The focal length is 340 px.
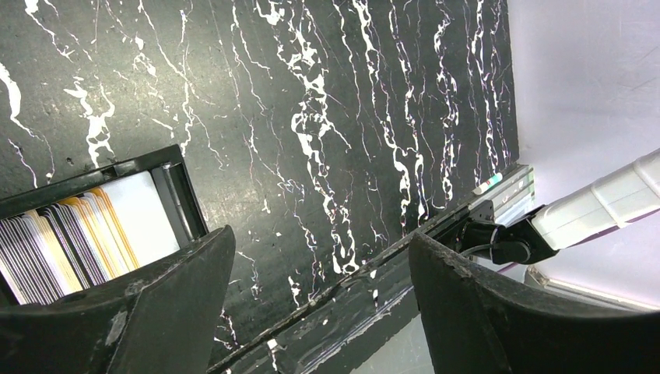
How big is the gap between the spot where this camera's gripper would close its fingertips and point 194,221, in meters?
0.166

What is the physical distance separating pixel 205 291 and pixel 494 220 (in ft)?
2.213

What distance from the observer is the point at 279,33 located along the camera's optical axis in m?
0.348

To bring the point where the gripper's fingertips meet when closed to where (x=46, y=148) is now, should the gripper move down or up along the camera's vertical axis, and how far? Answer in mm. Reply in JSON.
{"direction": "up", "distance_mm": 48}

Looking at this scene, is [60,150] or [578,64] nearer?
[60,150]

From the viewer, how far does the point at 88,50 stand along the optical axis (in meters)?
0.251

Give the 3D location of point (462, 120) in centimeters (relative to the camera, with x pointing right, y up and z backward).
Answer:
(23.6, 11.9, -57.1)

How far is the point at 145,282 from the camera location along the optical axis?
0.082 m

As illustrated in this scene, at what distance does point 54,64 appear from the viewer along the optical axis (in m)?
0.240

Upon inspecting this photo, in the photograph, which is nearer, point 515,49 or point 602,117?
point 602,117

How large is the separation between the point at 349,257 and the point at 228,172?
0.198 m

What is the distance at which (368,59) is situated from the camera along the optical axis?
16.79 inches

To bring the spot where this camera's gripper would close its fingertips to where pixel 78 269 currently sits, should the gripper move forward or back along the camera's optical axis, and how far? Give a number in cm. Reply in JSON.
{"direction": "forward", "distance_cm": 8.1}

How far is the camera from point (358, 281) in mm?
453

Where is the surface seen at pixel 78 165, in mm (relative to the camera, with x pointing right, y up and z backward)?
(-187, 19, -254)

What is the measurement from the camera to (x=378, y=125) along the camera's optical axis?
449 millimetres

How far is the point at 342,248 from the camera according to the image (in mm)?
429

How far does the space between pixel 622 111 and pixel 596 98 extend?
45 mm

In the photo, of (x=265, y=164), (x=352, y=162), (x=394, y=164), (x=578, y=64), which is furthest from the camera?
(x=578, y=64)

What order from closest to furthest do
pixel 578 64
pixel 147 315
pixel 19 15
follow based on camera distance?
pixel 147 315 < pixel 19 15 < pixel 578 64

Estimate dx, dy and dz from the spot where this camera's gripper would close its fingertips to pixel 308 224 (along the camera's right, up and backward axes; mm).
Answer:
(-15, -22, -243)

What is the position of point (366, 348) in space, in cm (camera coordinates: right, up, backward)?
(6.1, -22.2, -47.0)

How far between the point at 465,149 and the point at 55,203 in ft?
1.860

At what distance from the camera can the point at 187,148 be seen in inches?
11.87

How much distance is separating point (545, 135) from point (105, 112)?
0.777 m

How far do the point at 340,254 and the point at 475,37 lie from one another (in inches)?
17.47
